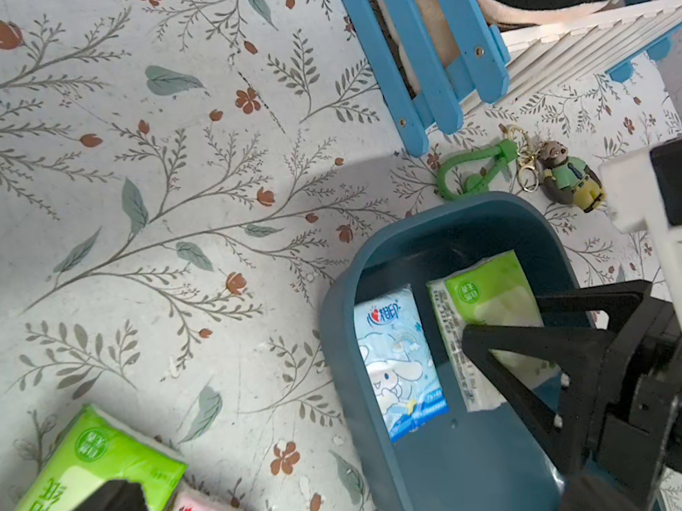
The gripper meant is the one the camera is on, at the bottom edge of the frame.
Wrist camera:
* **remaining gripper advance to the green-and-white tissue pack at (487, 294):** 16.6 cm
* **the green pack at (101, 453) depth along approach from the fingertips:** 7.7 cm
* **side offset from the jaws to the green-and-white tissue pack at (487, 294):** Right 7.1 cm
* **the green pack at (101, 453) left-right offset from the fingertips:** Left 11.3 cm
